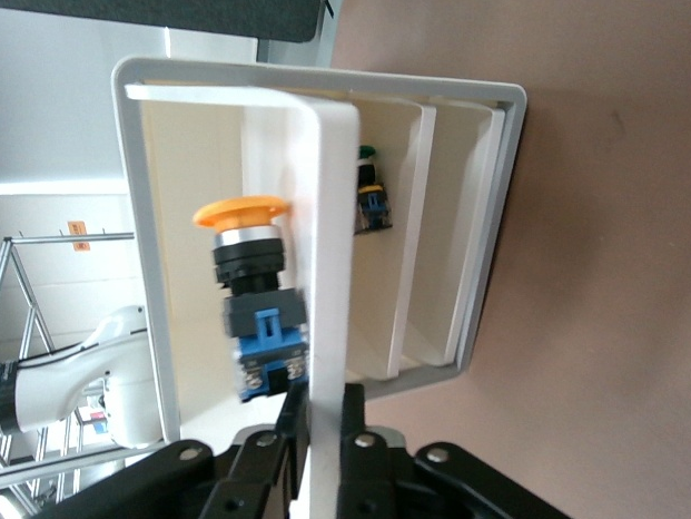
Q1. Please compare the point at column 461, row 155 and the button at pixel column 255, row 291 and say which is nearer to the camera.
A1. The button at pixel column 255, row 291.

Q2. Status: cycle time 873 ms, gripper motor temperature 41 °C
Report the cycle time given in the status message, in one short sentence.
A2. The cycle time is 873 ms.

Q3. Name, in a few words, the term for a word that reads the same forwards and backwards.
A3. A palindrome

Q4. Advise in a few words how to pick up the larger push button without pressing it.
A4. Grip its body from the sides

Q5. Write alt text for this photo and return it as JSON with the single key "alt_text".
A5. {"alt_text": "A black robot gripper reaching into a white divided bin that holds two push-button switches, one with an orange cap and one with a green cap."}

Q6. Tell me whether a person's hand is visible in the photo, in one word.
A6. No

